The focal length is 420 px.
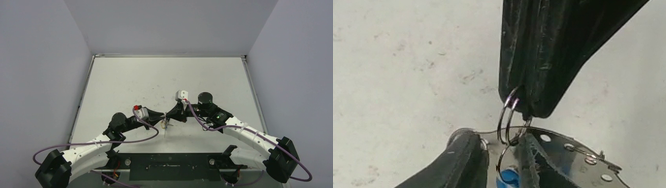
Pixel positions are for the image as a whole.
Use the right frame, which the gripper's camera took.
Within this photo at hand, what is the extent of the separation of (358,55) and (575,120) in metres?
0.27

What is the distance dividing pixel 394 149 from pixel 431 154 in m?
0.04

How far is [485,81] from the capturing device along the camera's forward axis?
462 mm

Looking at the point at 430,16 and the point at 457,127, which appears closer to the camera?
the point at 457,127

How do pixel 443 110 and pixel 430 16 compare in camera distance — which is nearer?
pixel 443 110

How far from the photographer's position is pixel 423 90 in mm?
460

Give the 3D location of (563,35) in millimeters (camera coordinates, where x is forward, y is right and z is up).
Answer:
(133, 20, 19)

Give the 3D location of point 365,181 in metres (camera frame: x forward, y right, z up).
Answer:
(0.382, -0.121, -0.079)

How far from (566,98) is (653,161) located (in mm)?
109

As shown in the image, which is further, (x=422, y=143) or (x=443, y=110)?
(x=443, y=110)

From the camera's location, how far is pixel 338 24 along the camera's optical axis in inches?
22.23

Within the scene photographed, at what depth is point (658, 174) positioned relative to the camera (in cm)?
36.2

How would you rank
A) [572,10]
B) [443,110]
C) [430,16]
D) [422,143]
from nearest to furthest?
[572,10] < [422,143] < [443,110] < [430,16]

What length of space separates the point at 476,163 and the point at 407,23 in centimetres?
45.7

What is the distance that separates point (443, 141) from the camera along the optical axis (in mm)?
409

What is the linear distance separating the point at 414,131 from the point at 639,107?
226 mm

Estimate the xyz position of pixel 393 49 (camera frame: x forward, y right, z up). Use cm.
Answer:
(51.6, -12.8, 5.4)

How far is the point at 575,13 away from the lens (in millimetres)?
134

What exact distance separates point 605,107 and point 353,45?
315mm

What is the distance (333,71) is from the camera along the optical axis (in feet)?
1.62

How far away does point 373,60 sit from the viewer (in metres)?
0.50

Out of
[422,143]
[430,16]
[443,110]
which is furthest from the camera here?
[430,16]

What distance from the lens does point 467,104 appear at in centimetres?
44.0
